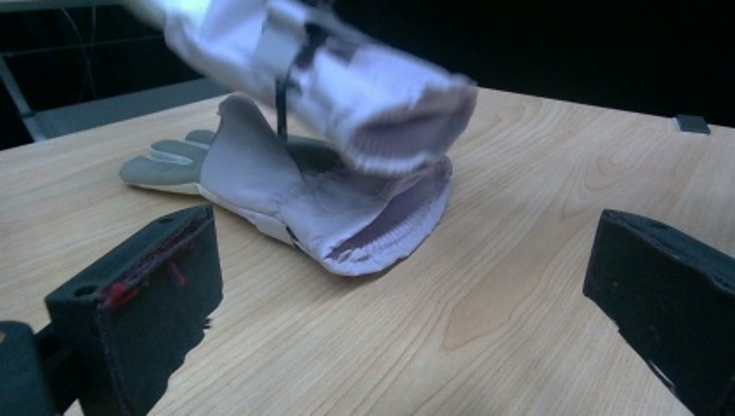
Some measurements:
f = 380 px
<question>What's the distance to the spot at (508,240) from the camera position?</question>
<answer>216 mm.</answer>
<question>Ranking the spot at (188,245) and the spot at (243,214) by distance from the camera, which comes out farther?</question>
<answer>The spot at (243,214).</answer>
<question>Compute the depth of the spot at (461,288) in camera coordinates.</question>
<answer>186 mm.</answer>
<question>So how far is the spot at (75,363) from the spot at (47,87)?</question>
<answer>1676 mm.</answer>
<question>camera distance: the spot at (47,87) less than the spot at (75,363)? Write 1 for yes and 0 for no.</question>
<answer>0</answer>
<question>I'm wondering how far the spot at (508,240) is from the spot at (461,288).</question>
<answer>51 mm.</answer>
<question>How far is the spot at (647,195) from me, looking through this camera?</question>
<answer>250 mm.</answer>
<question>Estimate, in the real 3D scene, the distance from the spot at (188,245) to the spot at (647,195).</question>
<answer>284 mm.</answer>
